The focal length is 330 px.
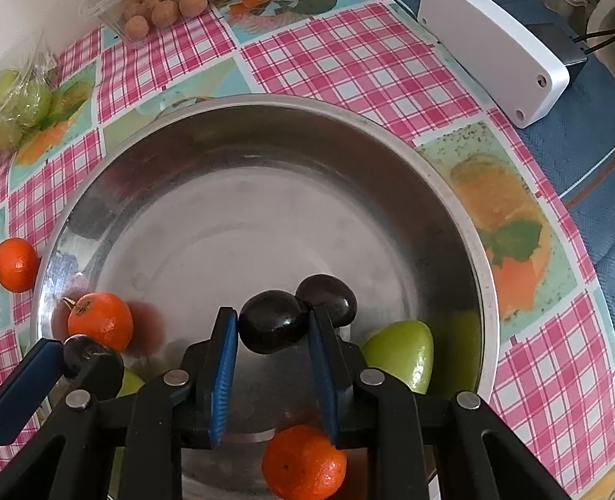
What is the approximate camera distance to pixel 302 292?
0.452 ft

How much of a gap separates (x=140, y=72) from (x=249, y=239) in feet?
0.581

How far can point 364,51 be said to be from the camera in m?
0.187

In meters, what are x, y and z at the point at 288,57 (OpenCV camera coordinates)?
(-0.010, -0.130, 0.192)

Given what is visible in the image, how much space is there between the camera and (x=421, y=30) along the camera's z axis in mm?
188

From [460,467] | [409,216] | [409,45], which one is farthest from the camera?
[409,45]

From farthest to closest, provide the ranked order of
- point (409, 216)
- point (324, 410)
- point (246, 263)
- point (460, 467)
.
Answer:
1. point (246, 263)
2. point (409, 216)
3. point (324, 410)
4. point (460, 467)

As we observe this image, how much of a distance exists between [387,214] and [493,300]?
64mm

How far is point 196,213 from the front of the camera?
0.558 ft

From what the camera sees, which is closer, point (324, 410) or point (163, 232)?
point (324, 410)

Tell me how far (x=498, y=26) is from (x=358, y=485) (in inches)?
9.93

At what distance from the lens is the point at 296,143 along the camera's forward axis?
6.23 inches

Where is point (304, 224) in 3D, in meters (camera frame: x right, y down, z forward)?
(-0.002, -0.013, 0.162)

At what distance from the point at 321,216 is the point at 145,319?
0.111 metres

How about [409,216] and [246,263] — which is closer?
[409,216]

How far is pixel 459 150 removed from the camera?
164 mm

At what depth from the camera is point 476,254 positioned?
117 millimetres

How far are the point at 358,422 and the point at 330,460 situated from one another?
5.6cm

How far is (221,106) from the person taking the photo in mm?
150

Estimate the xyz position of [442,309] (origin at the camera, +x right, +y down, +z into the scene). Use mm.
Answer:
(60, 26, 132)

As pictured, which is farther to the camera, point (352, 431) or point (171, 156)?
point (171, 156)

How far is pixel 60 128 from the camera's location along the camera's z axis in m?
0.205

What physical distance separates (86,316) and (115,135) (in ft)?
0.450
